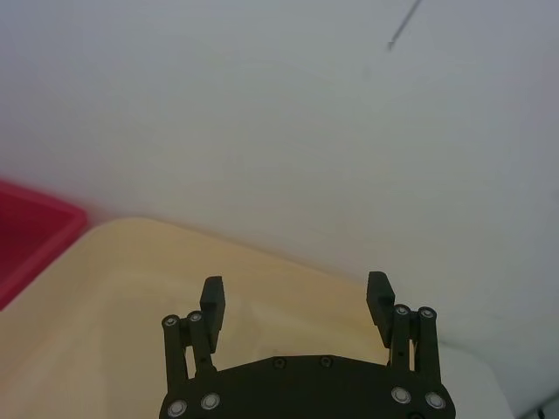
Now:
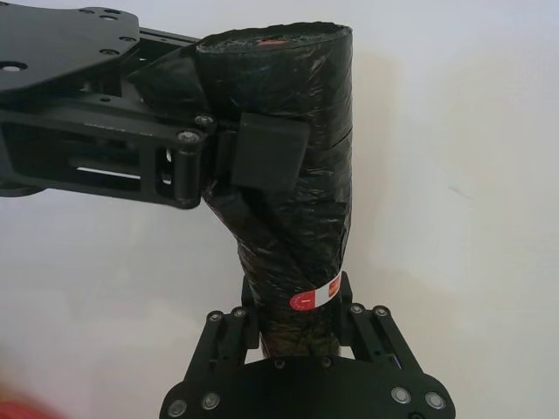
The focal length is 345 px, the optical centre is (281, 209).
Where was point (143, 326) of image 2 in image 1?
[31, 59]
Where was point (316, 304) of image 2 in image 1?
out of view
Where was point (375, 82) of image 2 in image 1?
out of view
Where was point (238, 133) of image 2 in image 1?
moved
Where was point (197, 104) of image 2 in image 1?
moved
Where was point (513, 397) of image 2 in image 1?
[299, 20]
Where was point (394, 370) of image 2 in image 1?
on the gripper
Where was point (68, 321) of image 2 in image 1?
out of view
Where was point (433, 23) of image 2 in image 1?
out of view
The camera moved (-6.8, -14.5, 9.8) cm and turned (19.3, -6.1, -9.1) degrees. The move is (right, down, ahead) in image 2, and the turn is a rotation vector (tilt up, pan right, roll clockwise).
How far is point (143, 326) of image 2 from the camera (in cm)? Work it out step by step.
In image 1: (31, 59)
Lens distortion: small
With the camera's turn undone = (31, 59) rotated by (-19.3, 6.1, 9.1) degrees = (116, 160)
Shift in y = 160 − 326 = -166 px
Pixels from centre = 160 − 209 = -49 px
Depth = (focal length × move down − pixels from centre × move ahead) ÷ shift = (345 × (-14.5) − (-49) × 9.8) ÷ (-166) = (-5002.5 − (-480.2)) ÷ (-166) = -4522.3 ÷ (-166) = 27.2 cm
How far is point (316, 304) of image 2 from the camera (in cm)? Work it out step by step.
In image 1: out of view, so can't triangulate
Depth ≈ 14.2 cm
